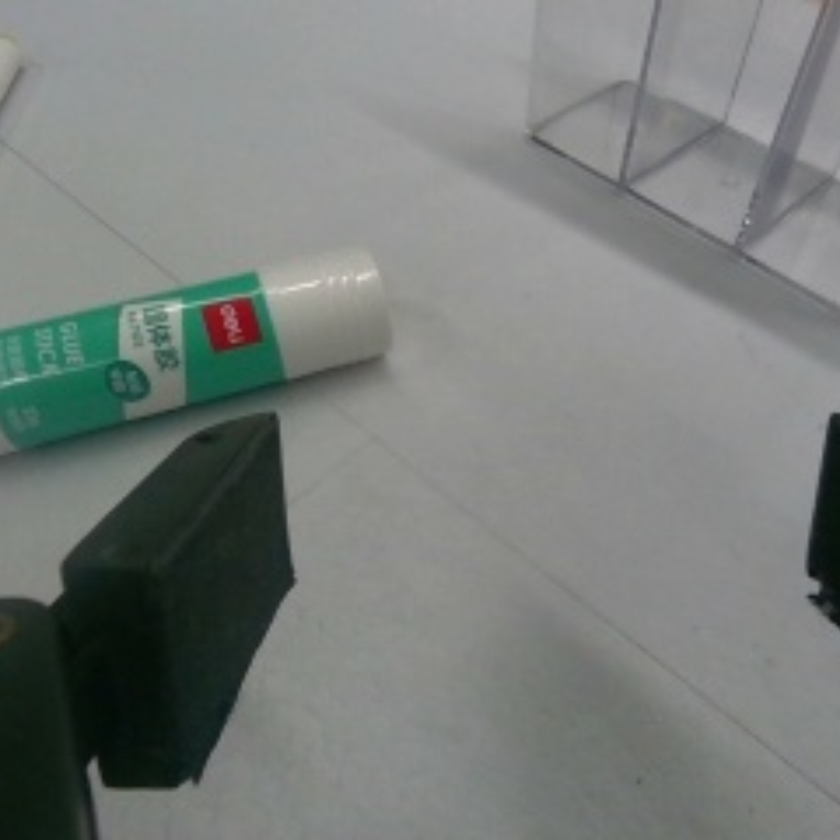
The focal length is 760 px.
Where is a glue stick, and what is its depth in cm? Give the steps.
Pixel: (47, 379)
Edges: (131, 302), (156, 411)
Apparent span = √((156 - 131)² + (411 - 302)²) = 112 px
Physical span ≈ 2.3 cm
Distance = focal length · physical span / apparent span = 760 · 2.3 / 112 = 15.6 cm
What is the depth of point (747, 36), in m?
0.18
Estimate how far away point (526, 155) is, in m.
0.25
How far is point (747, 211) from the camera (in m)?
0.21
